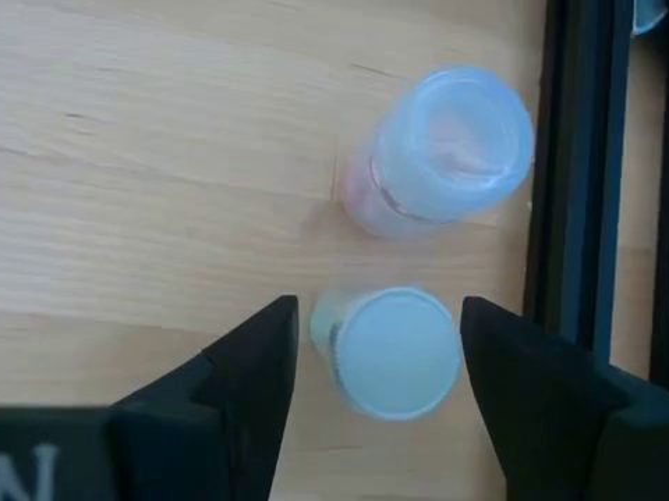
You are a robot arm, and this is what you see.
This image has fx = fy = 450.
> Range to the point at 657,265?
Seen from the camera, the point at 657,265 lies at a depth of 16.6 cm.
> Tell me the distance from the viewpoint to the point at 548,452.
In this image, the depth of the point at 548,452 is roughly 7.2 cm.
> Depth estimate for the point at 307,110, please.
The point at 307,110 has a depth from the camera of 15.0 cm.
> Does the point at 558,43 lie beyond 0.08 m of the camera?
Yes
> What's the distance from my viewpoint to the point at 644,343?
Relative to the camera, the point at 644,343 sits at a depth of 16.3 cm.
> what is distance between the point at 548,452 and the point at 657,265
The direct distance between the point at 548,452 and the point at 657,265 works out to 13.1 cm.
